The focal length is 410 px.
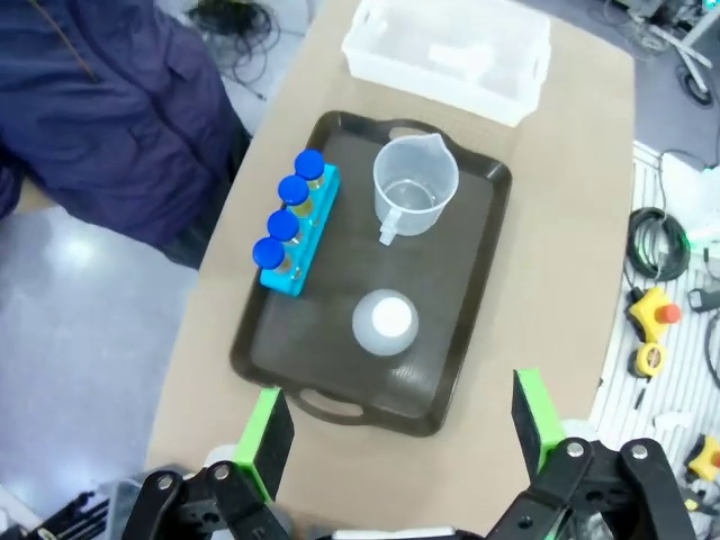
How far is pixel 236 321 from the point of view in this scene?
535 millimetres

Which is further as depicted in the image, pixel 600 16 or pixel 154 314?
pixel 600 16

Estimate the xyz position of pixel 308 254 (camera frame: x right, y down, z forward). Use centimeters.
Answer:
(-7.0, -2.8, 52.3)

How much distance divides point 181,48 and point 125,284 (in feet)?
4.228

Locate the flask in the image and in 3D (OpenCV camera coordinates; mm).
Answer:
(386,321), at (23, 43, 391)

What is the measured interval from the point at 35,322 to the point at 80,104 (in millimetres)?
1672

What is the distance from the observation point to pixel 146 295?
1.470 meters

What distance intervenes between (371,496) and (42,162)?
0.620 metres

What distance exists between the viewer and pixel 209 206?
0.700 meters

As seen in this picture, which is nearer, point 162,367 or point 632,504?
point 632,504

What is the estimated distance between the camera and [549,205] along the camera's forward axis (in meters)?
0.558

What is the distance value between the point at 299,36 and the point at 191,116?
1380 mm

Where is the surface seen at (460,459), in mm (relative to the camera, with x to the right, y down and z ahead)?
(132, 247, 504)

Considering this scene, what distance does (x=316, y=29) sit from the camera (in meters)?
0.607

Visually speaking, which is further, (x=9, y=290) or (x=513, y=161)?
(x=9, y=290)

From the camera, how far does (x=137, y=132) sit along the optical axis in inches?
17.99

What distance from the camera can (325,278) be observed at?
0.539m

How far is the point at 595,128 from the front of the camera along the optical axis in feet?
1.900
